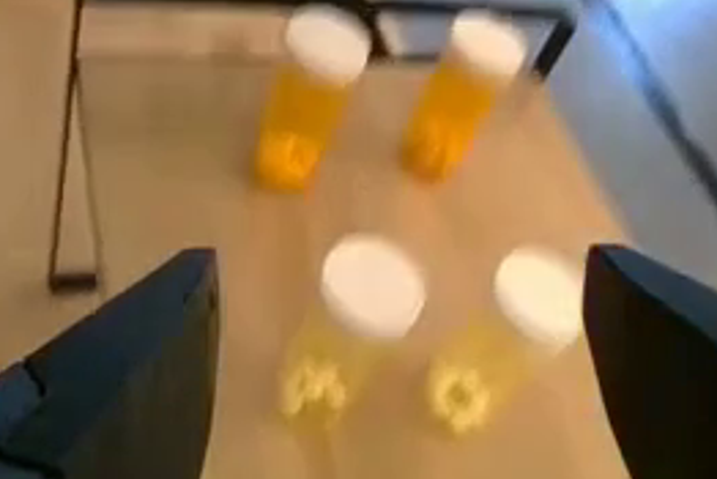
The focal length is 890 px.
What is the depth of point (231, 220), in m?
0.292
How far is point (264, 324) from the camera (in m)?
0.270
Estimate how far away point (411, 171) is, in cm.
33.0
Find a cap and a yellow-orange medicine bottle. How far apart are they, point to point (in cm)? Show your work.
Cap: pixel (373, 280), depth ≈ 21.4 cm
Yellow-orange medicine bottle: pixel (324, 61), depth ≈ 26.5 cm
Gap in the image plane ≈ 5.8 cm
Depth gap = 26.5 - 21.4 = 5.1 cm
Distance = √(gap in the image plane² + depth gap²) = √(5.8² + 5.1²) = 7.7 cm
